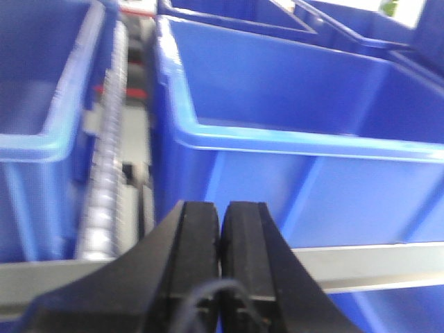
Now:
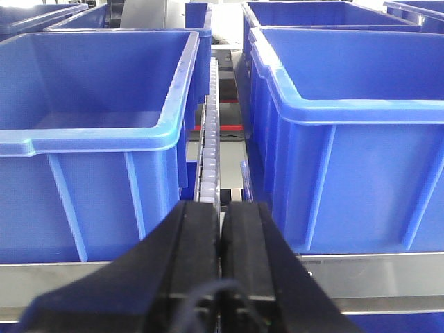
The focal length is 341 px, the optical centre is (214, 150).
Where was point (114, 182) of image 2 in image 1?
out of view
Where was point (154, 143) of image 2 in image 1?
[41, 154]
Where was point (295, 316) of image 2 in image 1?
on the gripper
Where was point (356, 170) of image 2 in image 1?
[238, 186]
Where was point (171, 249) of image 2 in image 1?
on the gripper
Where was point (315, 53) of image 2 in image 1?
[220, 51]
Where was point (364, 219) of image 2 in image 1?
hidden
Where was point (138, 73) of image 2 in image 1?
[30, 39]
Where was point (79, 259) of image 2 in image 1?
out of view
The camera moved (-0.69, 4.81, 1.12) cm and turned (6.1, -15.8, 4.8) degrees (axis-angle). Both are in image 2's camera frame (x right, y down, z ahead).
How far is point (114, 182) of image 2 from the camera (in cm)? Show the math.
Same point in image 1: out of view, so can't triangulate
Depth ≈ 30.2 cm
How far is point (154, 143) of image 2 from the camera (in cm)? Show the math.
Same point in image 1: (41, 154)
Lens distortion: small
With the camera's turn undone = (41, 154) rotated by (-6.1, 15.8, -4.8) degrees = (148, 198)
Parallax in y = 198 - 143 = 55 px
Pixels from centre = 198 - 150 = 48 px
Depth = (focal length · move down - pixels from centre · move ahead) / parallax = (341 · 4.81 - 48 · 1.12) / 55 = (1640.21 - 53.76) / 55 = 1586.45 / 55 = 28.8 cm
